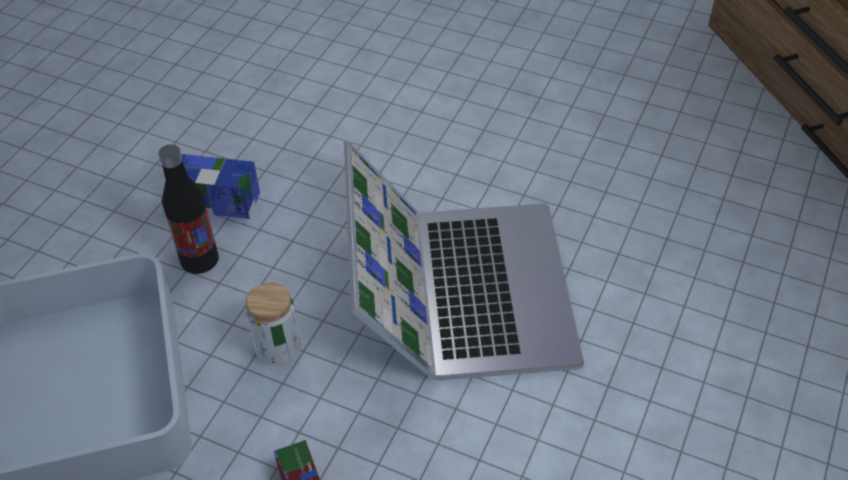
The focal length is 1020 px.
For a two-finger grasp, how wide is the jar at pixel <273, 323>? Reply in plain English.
6 cm wide.
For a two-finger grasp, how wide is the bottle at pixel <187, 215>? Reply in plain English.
6 cm wide.
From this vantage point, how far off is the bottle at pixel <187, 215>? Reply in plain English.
It's about 148 cm away.
